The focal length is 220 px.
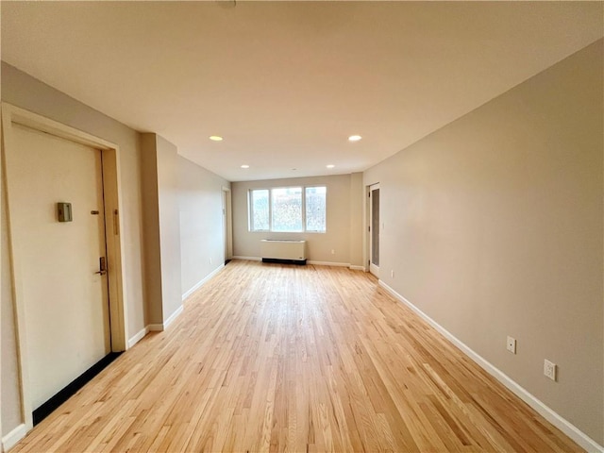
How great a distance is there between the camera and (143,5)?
1.02 metres

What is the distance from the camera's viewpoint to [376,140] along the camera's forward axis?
9.82 ft

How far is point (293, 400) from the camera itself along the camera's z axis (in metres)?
1.66

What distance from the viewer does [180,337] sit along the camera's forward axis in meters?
2.56

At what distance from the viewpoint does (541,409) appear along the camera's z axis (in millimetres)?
1545

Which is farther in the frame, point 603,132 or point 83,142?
point 83,142

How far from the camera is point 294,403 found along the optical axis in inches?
64.4

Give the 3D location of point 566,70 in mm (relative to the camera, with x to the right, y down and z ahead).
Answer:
(1650, -973, 1393)

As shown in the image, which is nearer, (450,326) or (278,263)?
(450,326)

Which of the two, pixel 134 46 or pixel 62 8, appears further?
pixel 134 46

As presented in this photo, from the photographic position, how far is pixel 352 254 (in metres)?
5.74

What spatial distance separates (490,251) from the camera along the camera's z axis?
196 cm

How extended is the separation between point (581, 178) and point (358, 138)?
2023 millimetres

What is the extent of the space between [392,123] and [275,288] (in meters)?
3.33

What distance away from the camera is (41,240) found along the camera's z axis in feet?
5.42

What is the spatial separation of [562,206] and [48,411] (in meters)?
3.78

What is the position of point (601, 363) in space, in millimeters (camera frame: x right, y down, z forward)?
(1701, 780, 1269)

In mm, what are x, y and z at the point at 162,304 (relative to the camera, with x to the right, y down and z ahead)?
(-1693, 947, 2717)

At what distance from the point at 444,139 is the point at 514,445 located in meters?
2.61

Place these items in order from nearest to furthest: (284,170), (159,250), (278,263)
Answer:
(159,250) → (284,170) → (278,263)

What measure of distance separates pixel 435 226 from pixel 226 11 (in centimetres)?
276

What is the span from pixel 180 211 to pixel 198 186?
0.92 meters

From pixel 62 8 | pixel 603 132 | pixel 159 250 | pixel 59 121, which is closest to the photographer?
pixel 62 8
